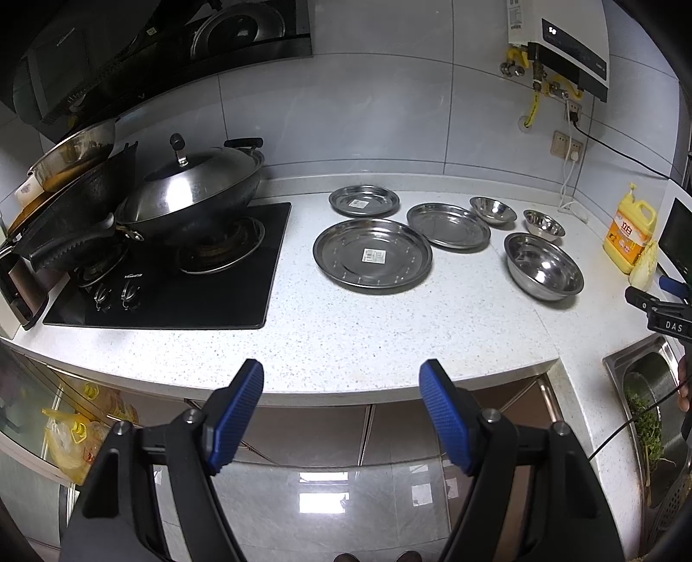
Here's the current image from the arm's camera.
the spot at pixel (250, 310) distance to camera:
36.7 cm
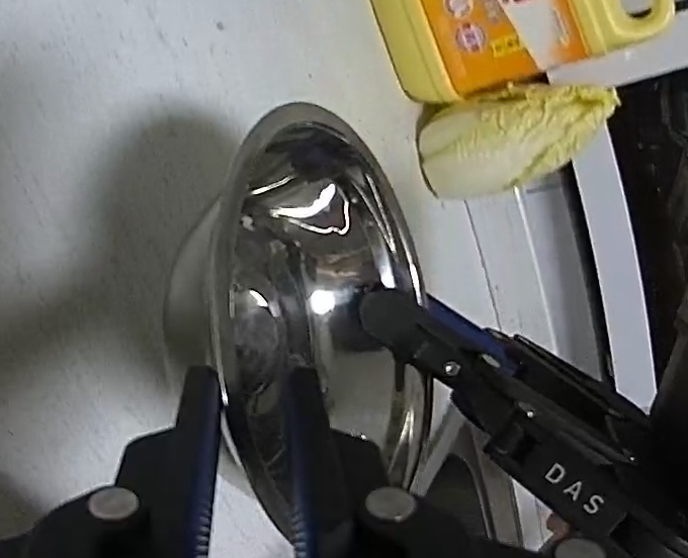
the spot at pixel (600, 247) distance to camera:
47.6 cm
